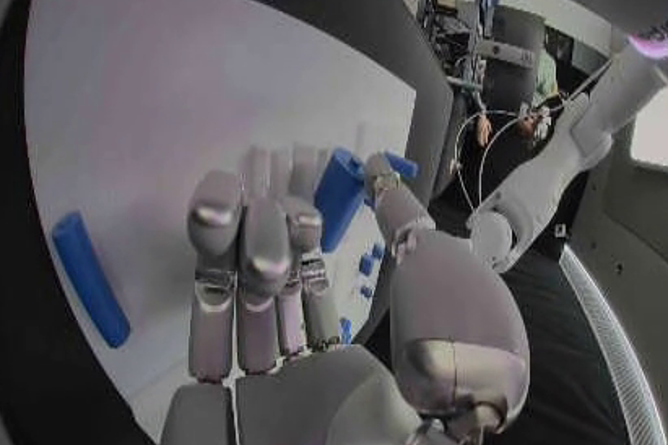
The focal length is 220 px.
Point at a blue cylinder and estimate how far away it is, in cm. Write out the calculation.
Position in the image: (338, 197)
Edges: (315, 192), (357, 209)
Size in pixels = √((357 - 315)² + (209 - 192)²) = 45 px
Physical size ≈ 3.2 cm
Depth = focal length · physical size / size in pixels = 220 · 3.2 / 45 = 15.6 cm
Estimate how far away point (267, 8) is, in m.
0.09
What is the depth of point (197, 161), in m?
0.09
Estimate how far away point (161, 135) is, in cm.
7.1
